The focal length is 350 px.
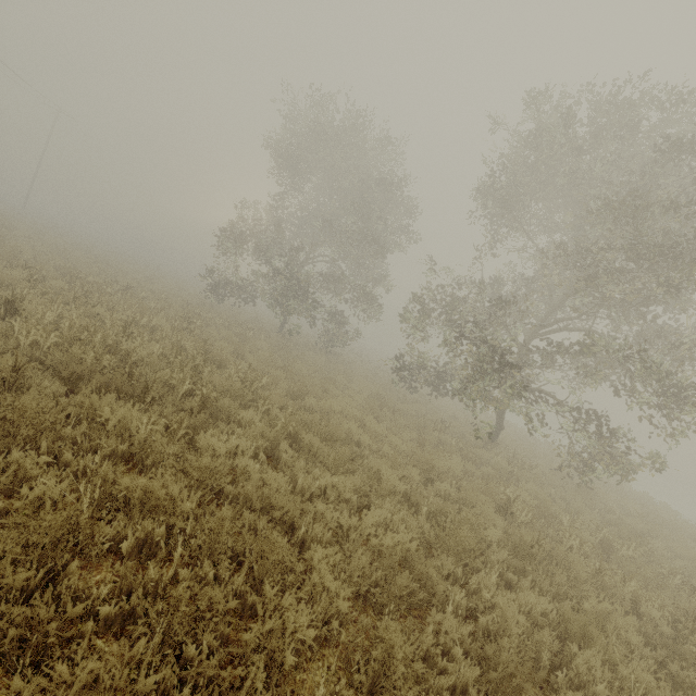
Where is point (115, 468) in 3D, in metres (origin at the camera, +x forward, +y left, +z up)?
(3.81, 2.54, -1.32)

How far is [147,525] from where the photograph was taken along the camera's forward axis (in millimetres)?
3369

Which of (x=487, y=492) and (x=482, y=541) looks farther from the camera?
(x=487, y=492)

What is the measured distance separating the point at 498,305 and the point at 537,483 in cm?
582

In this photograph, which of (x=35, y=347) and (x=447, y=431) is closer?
(x=35, y=347)

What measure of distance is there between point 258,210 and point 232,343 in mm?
15524

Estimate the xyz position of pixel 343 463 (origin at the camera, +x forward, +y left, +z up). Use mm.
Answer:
(6590, 93, -2193)

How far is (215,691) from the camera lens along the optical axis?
2291 mm

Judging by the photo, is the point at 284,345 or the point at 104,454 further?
the point at 284,345

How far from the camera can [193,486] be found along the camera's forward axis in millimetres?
4199

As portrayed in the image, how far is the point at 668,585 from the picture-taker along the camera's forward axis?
22.5 ft

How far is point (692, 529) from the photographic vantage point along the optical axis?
13.9 meters

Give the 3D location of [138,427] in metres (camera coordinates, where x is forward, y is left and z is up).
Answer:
(4.79, 2.88, -1.10)

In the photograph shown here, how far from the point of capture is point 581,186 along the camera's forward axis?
1268cm

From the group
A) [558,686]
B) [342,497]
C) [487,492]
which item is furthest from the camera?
[487,492]

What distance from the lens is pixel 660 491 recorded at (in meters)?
30.6

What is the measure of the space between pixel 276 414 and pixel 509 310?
14.4m

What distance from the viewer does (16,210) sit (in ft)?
113

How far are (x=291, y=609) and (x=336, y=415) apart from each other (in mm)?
6192

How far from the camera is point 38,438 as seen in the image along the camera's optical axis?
389cm

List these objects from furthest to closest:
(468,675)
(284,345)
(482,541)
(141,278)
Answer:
(141,278) > (284,345) > (482,541) > (468,675)

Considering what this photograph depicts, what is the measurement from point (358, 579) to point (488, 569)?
7.86 ft
